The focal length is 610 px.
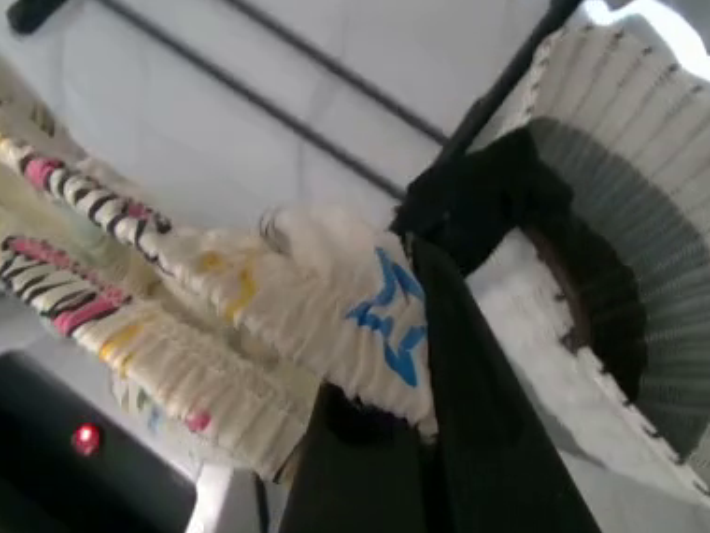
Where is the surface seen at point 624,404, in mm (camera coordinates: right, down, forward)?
(248, 127, 553)

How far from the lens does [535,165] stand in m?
0.55

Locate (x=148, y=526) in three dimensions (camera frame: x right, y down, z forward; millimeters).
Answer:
(-214, 269, 615)

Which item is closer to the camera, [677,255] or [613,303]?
[677,255]

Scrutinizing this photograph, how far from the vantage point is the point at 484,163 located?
1.858 feet

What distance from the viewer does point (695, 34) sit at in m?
1.21

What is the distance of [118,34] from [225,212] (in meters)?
0.37

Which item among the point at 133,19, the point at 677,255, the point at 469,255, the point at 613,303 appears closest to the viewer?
the point at 469,255

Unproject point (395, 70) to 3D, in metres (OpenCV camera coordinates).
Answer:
(0.074, -0.365, 1.125)

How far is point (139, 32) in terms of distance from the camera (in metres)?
1.04

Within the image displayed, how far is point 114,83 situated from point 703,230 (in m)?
0.92

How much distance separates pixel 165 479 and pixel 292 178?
555mm

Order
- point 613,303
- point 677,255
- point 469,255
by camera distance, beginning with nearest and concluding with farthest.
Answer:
point 469,255, point 677,255, point 613,303

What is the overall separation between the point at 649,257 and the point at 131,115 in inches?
32.88

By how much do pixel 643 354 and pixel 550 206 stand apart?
44.1 cm

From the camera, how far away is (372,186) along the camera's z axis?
1.05m

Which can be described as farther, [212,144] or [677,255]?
[212,144]

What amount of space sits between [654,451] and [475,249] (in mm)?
251

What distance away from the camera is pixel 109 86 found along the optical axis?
1003 millimetres

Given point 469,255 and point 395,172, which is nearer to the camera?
point 469,255

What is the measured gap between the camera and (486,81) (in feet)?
3.79

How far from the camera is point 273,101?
1.06m

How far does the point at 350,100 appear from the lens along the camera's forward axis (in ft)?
3.56
